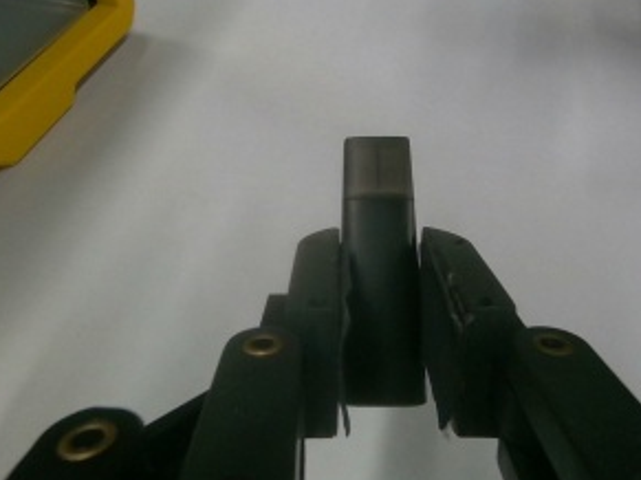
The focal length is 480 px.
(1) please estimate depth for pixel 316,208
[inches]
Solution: 9.0 inches
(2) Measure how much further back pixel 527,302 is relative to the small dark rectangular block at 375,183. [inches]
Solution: 4.0 inches
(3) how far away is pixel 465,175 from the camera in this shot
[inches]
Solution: 9.4 inches
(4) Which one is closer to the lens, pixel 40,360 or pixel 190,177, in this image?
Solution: pixel 40,360
